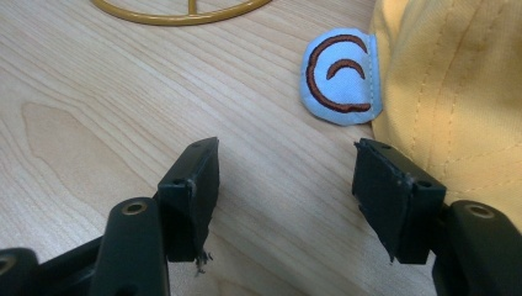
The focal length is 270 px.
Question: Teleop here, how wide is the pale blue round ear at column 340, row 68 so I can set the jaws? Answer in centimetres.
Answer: 3.3 cm

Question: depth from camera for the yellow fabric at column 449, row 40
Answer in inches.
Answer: 3.2 in

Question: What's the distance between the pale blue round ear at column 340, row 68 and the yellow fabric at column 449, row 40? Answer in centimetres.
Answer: 4.2 cm

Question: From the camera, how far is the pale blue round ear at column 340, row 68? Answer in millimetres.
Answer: 116 mm

